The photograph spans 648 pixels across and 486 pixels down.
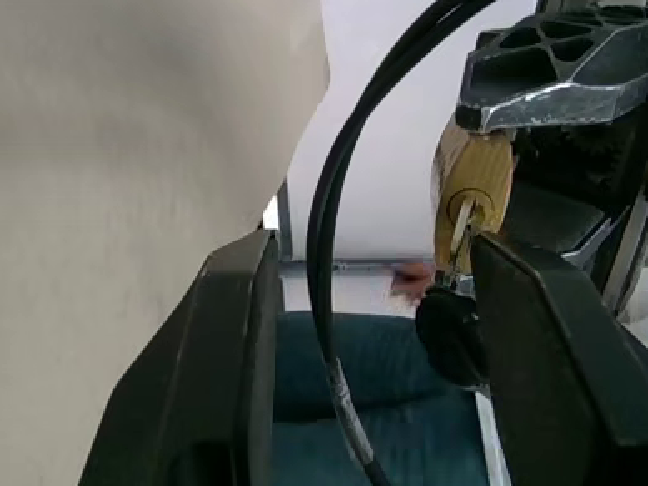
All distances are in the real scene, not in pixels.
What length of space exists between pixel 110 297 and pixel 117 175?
0.152 feet

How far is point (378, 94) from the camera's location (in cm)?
20.7

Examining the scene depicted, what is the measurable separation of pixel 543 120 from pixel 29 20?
0.16 metres

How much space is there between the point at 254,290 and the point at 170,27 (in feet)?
0.80

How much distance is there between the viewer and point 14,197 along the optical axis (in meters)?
0.19

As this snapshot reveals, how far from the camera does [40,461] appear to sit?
201 millimetres

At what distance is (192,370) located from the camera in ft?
0.23

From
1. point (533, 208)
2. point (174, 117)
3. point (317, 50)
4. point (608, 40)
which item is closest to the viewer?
point (608, 40)

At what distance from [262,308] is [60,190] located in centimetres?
15.5

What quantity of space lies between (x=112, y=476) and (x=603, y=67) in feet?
0.36

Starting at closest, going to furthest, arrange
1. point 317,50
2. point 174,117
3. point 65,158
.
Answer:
1. point 65,158
2. point 174,117
3. point 317,50

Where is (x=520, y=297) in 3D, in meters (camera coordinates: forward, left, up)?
(0.084, -0.025, -0.007)

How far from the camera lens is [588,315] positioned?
76mm

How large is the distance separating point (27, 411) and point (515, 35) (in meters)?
0.17

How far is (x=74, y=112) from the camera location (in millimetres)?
222

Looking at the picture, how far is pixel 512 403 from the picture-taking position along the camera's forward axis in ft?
0.28

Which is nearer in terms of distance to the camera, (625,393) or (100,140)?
(625,393)

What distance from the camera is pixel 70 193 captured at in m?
0.22

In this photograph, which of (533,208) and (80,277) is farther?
(80,277)

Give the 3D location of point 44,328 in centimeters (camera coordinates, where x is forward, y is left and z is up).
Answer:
(20.6, 8.7, -2.7)

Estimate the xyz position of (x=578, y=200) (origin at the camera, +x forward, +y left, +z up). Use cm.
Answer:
(16.9, -6.5, 1.1)

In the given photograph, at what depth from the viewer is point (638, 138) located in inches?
6.20
